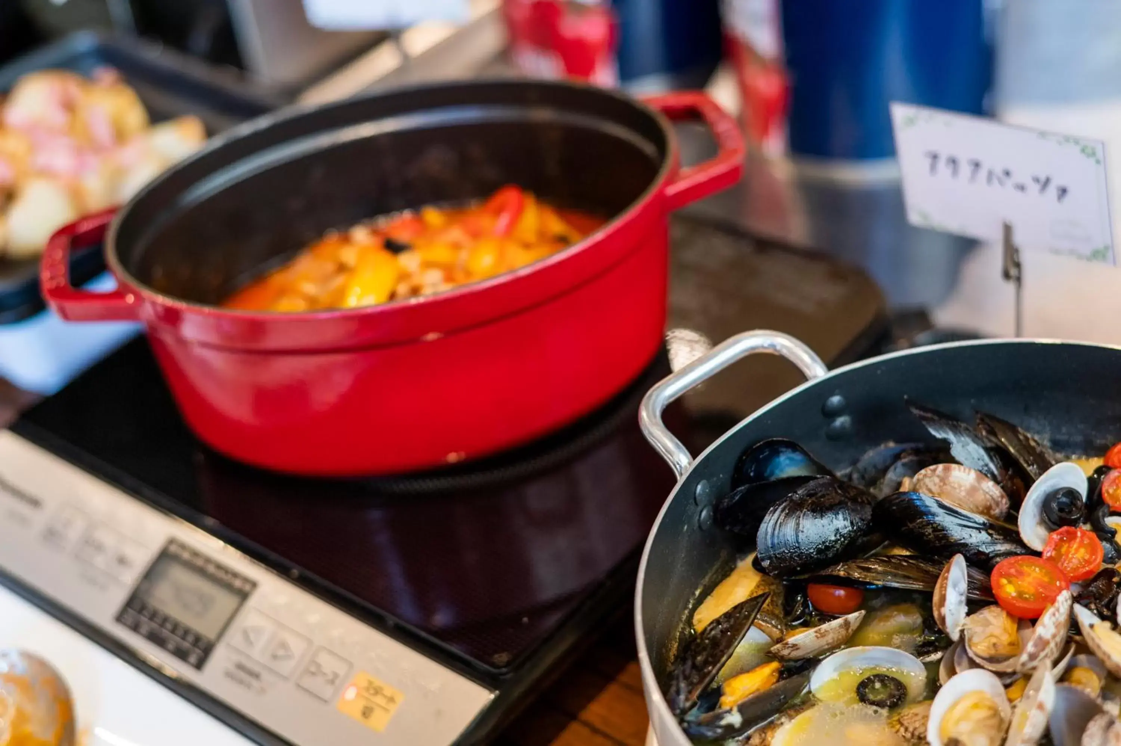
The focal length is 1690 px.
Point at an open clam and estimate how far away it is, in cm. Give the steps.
Pixel: (870, 678)
Opposite edges: (809, 680), (925, 677)
Size in pixels = sqrt((925 - 809)^2 + (680 - 677)^2) = 116 px
Physical size ≈ 4.0 cm
Depth = focal length * physical size / size in pixels = 1690 * 4.0 / 116 = 58.3 cm
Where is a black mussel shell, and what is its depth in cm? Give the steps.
Pixel: (897, 575)
Opposite edges: (807, 575), (987, 581)
Size in pixels = sqrt((987 - 807)^2 + (581 - 575)^2) = 180 px
Physical size ≈ 6.3 cm
Depth = focal length * physical size / size in pixels = 1690 * 6.3 / 180 = 59.1 cm
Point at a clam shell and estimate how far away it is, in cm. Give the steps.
Pixel: (869, 662)
Opposite edges: (818, 665), (925, 668)
Size in pixels = sqrt((925 - 818)^2 + (668 - 665)^2) = 107 px
Physical size ≈ 3.6 cm
Depth = focal length * physical size / size in pixels = 1690 * 3.6 / 107 = 56.9 cm
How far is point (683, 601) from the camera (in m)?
0.62
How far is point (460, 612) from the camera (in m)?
0.69
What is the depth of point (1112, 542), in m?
0.61
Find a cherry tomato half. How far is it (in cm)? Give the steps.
Pixel: (1027, 585)
Opposite edges: (992, 587), (1069, 582)
Size in pixels = sqrt((1069 - 992)^2 + (587 - 582)^2) = 77 px
Physical size ≈ 2.7 cm
Depth = focal length * physical size / size in pixels = 1690 * 2.7 / 77 = 59.3 cm
